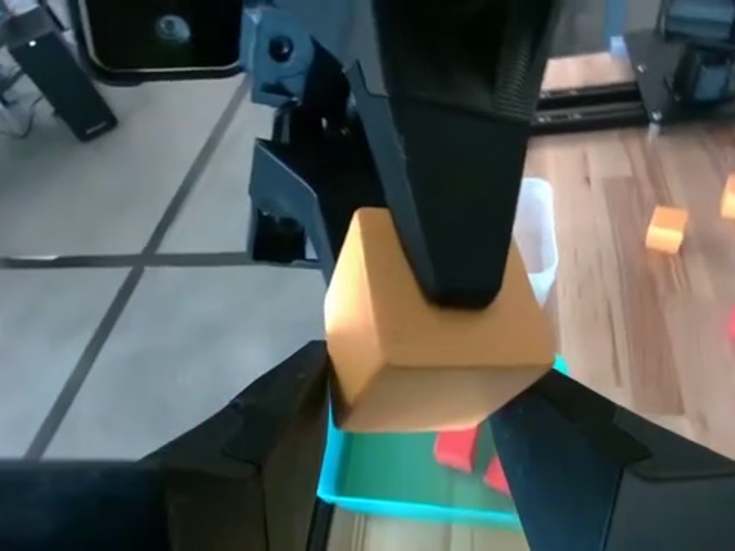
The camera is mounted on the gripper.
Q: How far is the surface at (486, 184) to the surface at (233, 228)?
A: 2.15m
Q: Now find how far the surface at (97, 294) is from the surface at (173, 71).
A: 2.21m
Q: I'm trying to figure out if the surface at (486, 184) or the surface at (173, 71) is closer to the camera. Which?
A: the surface at (486, 184)
